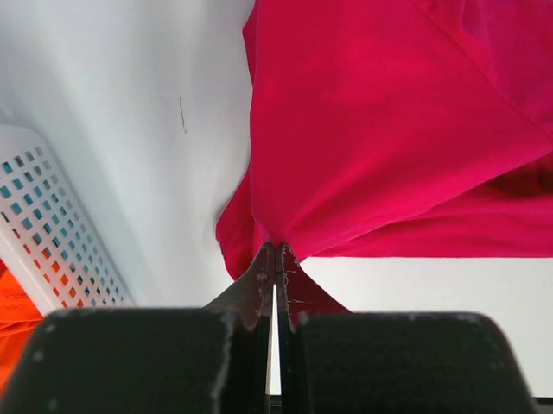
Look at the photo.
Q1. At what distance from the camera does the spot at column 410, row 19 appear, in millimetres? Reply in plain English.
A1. About 188 mm.

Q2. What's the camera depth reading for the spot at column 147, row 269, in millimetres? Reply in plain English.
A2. It's roughly 304 mm from the lens.

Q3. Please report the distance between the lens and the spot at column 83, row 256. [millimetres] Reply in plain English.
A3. Depth: 243 mm.

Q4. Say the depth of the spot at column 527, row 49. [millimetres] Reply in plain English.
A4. I'd say 202 mm.

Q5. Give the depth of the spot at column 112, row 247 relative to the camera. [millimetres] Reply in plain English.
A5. 294 mm, roughly.

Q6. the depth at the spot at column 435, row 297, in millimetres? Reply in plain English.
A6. The depth is 313 mm.

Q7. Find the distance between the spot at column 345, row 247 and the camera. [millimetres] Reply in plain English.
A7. Maybe 275 mm.

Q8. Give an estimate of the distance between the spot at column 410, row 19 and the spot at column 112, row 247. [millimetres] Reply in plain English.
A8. Around 281 mm, point to point.

